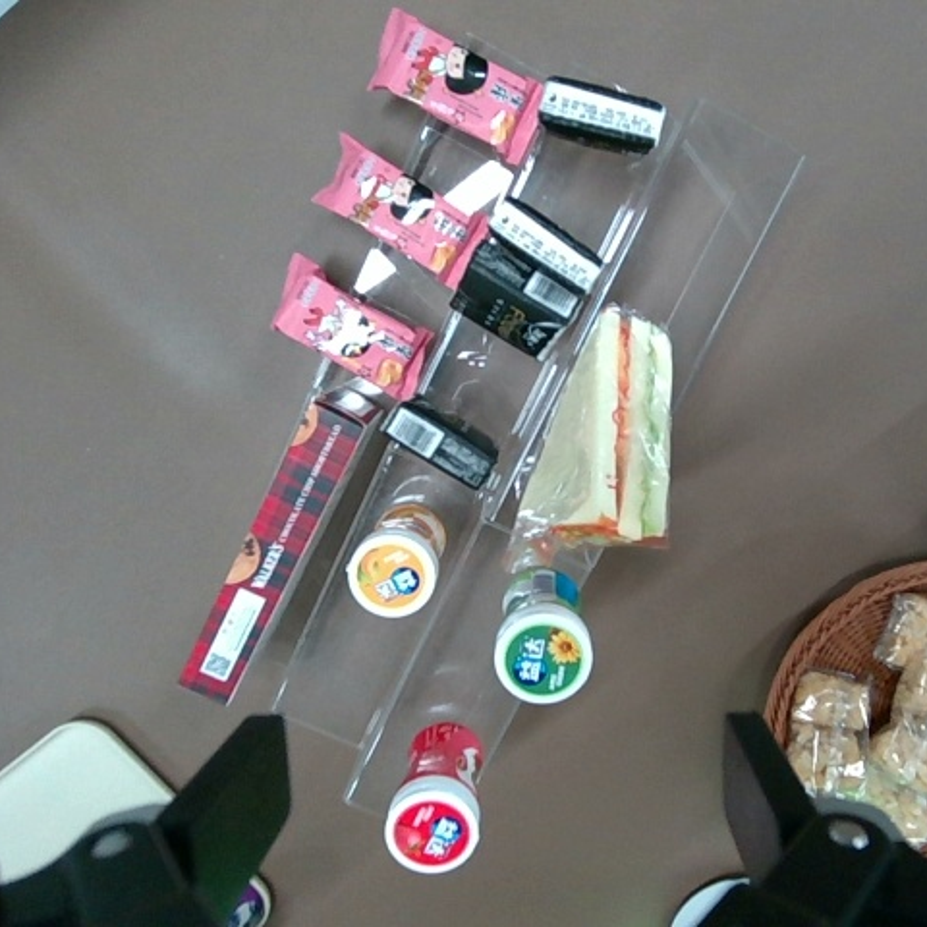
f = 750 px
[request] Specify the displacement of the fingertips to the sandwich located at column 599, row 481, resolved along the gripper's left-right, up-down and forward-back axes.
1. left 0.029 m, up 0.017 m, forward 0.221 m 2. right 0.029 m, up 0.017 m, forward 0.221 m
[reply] 2
